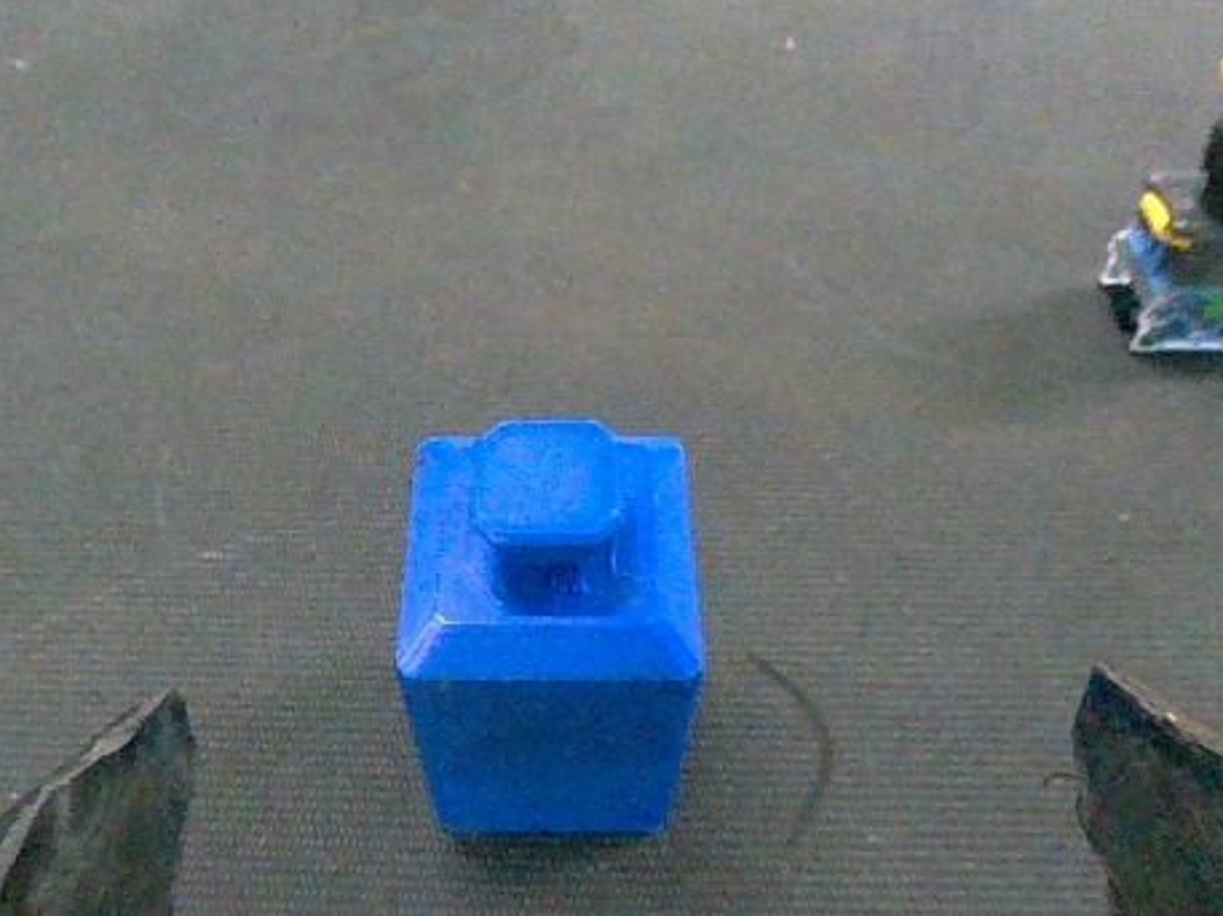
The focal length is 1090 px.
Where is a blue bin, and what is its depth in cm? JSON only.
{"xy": [547, 641], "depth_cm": 16.2}
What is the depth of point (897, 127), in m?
0.37
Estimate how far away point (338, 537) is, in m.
0.26
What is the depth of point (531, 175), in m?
0.35
